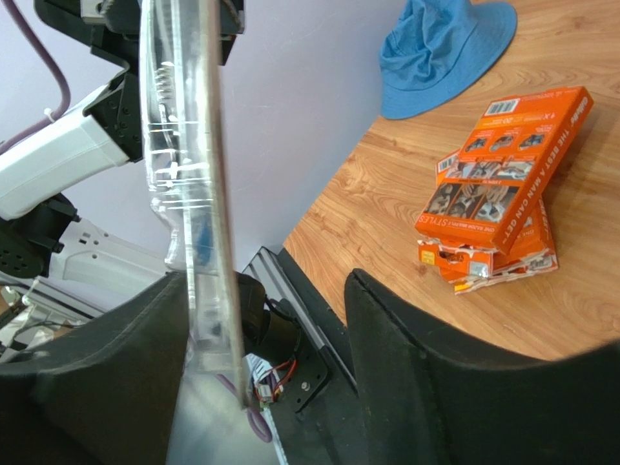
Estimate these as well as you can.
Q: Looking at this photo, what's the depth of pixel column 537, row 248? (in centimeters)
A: approx. 38.2 cm
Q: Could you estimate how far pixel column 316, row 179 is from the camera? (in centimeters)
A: approx. 85.5 cm
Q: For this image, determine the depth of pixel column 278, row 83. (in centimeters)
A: approx. 77.1 cm
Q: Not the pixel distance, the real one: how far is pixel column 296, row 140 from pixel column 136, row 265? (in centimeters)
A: approx. 44.7 cm
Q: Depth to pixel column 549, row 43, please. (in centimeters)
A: approx. 54.3 cm
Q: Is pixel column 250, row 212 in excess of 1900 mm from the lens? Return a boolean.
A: false
